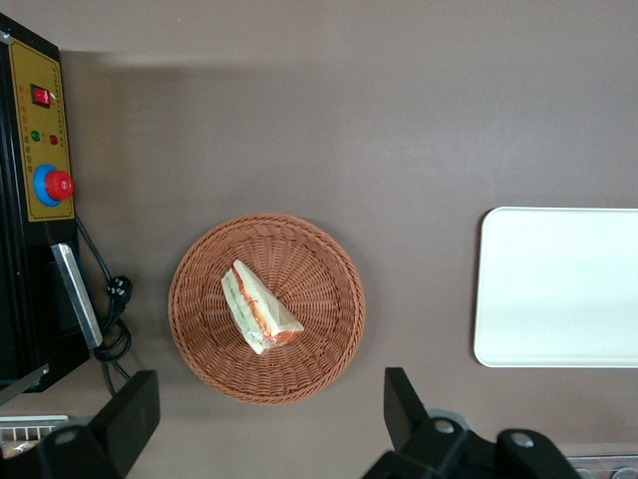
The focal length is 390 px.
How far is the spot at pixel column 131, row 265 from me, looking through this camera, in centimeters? 62.3 centimeters.
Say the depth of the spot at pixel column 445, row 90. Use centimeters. 59.4 centimeters.
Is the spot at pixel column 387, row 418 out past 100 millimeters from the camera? Yes.
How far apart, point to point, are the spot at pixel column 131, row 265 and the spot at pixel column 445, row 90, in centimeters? 56.9 centimeters.
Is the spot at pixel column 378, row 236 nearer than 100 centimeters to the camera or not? Yes.
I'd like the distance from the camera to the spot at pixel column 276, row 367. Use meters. 0.630 meters.
